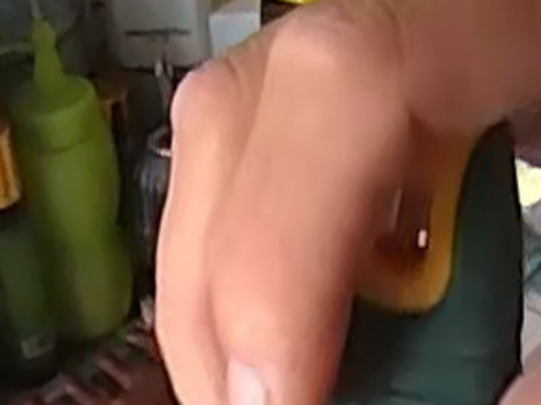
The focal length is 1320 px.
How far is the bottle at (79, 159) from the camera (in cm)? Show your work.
Edge pixels: (37, 18), (105, 336)
Physical size ≈ 11.4 cm
Size in pixels = √((105 - 37)² + (336 - 18)²) = 325 px
Depth = focal length × physical size / size in pixels = 1320 × 11.4 / 325 = 46.3 cm
